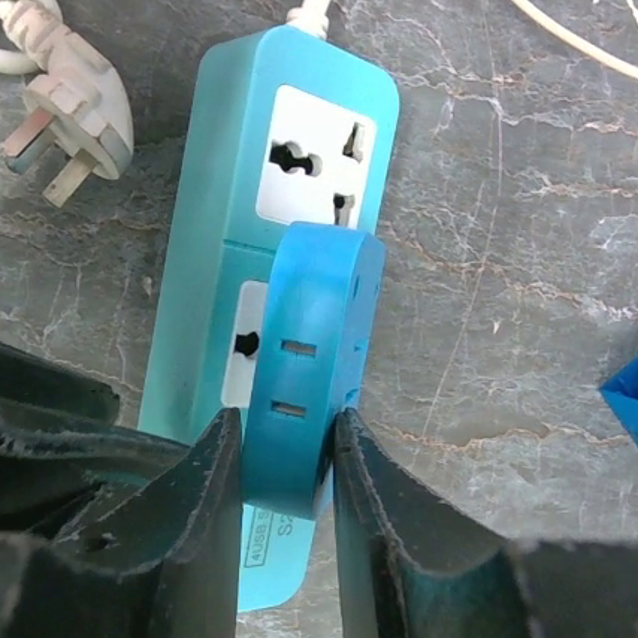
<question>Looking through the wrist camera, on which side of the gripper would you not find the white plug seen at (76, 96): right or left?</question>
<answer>right</answer>
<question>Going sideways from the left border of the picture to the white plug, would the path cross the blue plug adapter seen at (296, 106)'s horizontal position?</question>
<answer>no</answer>
